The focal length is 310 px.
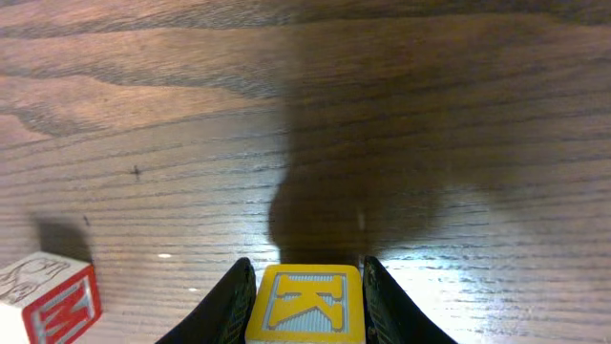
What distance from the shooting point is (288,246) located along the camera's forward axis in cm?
10.7

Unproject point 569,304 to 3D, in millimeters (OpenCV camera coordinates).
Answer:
(78, 39, 89)

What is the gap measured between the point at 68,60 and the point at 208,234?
0.258 ft

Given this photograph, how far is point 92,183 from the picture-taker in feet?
0.399

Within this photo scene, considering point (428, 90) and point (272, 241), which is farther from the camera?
point (272, 241)

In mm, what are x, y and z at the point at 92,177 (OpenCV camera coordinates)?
(-83, 3, 121)

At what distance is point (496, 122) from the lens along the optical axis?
8.1cm

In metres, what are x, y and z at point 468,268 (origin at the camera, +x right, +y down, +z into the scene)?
(0.050, 0.030, 0.094)

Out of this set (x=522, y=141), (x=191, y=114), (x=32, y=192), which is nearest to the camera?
(x=522, y=141)

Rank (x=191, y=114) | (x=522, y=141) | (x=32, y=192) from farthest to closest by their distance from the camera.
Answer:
(x=32, y=192) → (x=191, y=114) → (x=522, y=141)

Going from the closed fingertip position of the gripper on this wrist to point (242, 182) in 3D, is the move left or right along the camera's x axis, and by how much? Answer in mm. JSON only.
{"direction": "left", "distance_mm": 20}

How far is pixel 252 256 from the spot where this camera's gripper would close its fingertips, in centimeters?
2.6

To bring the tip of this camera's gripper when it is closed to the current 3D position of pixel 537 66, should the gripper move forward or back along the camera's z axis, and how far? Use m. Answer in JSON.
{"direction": "back", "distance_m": 0.020}

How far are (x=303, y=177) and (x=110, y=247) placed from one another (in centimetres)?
9.2

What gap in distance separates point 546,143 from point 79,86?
0.148 meters

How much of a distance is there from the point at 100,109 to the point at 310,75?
0.078 m

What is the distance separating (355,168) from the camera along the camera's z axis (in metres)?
0.094

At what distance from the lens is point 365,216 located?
0.319ft

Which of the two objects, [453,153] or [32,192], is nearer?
[453,153]

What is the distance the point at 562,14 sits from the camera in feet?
0.233

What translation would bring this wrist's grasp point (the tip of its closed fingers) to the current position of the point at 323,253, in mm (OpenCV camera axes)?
(7, -7, 10)

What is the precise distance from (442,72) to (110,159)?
0.382 feet

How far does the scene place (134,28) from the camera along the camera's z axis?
9.8 centimetres

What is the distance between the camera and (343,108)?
0.293ft

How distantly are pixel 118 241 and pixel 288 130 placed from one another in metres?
0.089

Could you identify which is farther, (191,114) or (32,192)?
(32,192)

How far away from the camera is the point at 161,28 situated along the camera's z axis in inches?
3.78
